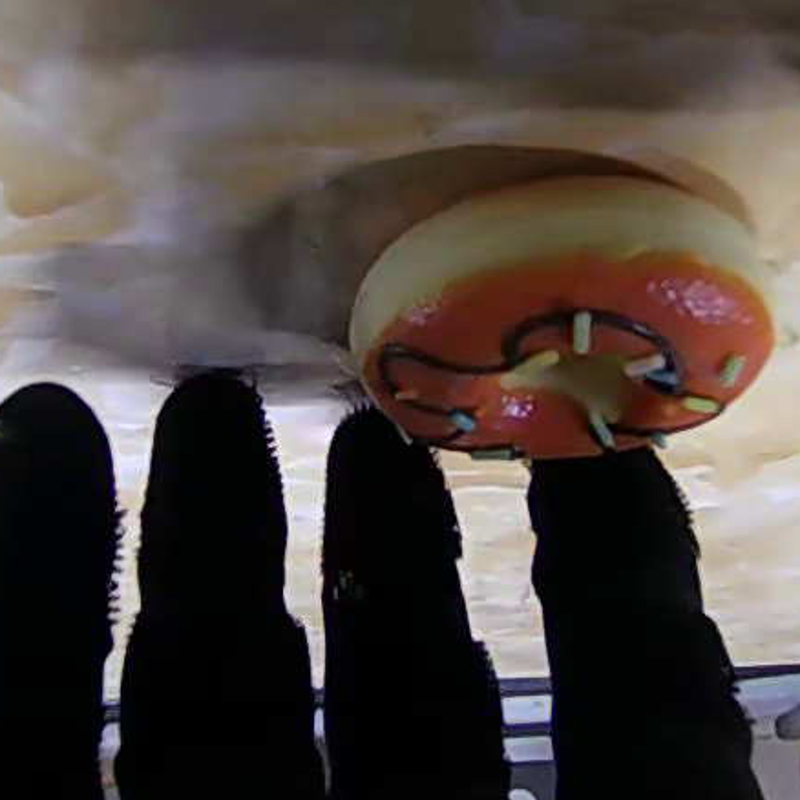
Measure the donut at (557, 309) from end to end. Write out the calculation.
True size: about 4.7 cm
Edge pixels: (353, 352), (762, 287)
Apparent size = sqrt((762 - 353)^2 + (352 - 287)^2) = 414 px
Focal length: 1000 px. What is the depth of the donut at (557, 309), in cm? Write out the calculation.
Distance = focal length * true size / apparent size = 1000 * 4.7 / 414 = 11.4 cm
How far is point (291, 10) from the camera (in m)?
0.086
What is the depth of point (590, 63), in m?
0.093
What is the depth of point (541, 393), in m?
0.121
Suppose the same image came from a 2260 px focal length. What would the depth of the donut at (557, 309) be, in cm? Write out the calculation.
Distance = focal length * true size / apparent size = 2260 * 4.7 / 414 = 25.7 cm
